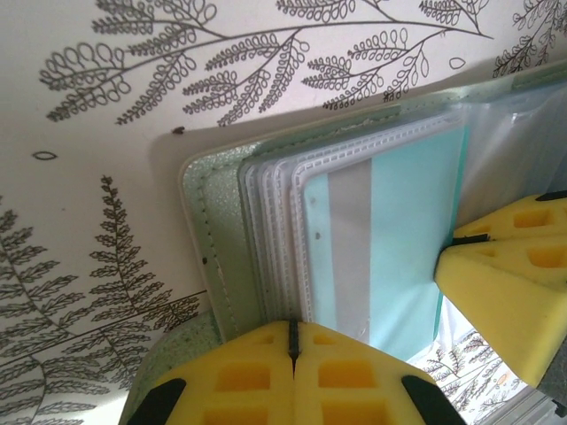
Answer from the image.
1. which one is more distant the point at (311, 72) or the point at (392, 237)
the point at (392, 237)
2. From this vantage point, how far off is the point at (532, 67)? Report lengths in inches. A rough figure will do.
4 inches
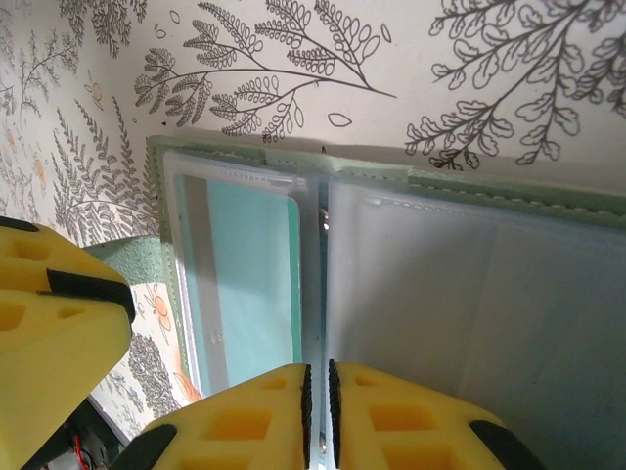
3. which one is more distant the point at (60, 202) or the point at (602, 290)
the point at (60, 202)
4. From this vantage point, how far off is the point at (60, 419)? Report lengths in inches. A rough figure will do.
4 inches
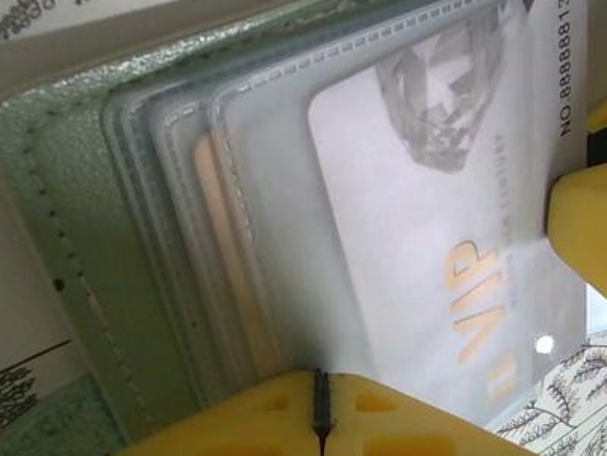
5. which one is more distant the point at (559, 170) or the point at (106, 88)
the point at (559, 170)
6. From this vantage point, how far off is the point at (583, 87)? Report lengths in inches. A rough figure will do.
5 inches
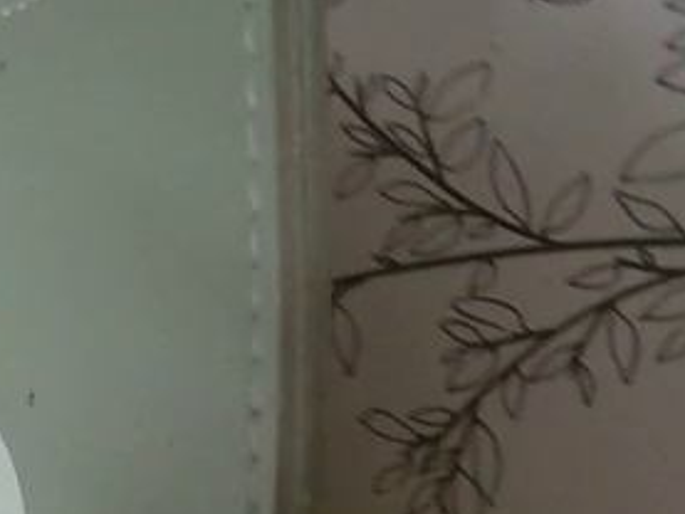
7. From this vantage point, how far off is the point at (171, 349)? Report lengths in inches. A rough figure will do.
3 inches
